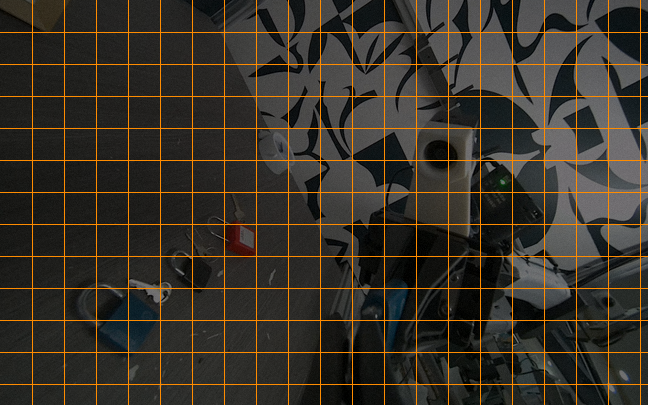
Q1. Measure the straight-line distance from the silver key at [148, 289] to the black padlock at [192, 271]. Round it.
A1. 5 cm

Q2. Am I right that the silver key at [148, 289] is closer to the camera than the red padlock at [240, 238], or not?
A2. Yes

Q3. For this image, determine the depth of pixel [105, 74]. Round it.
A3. 35 cm

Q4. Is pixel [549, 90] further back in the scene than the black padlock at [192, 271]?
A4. Yes

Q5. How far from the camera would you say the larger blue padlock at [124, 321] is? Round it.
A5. 25 cm

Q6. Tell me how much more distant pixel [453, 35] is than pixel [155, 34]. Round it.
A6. 16 cm

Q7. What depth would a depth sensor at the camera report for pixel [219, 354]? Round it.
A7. 34 cm

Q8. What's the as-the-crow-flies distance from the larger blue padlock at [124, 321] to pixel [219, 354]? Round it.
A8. 12 cm

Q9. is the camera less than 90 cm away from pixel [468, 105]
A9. Yes

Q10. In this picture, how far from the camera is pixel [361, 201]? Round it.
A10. 77 cm

